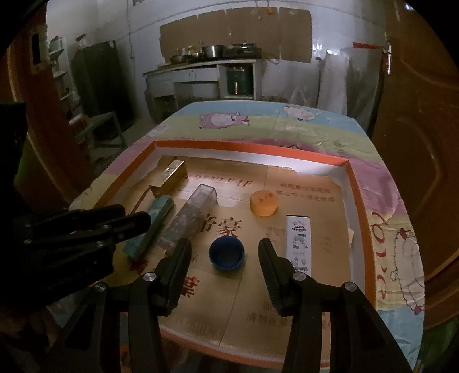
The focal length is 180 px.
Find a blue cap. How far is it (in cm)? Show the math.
Pixel: (227, 249)
Edges: (208, 253), (244, 253)
Apparent span = 244 - 208 = 36 px
True span ~ 3.0 cm
Depth = focal length * true span / apparent span = 180 * 3.0 / 36 = 15.0 cm
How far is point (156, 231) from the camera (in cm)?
18.1
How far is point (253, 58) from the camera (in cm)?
112.6
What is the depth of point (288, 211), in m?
0.18
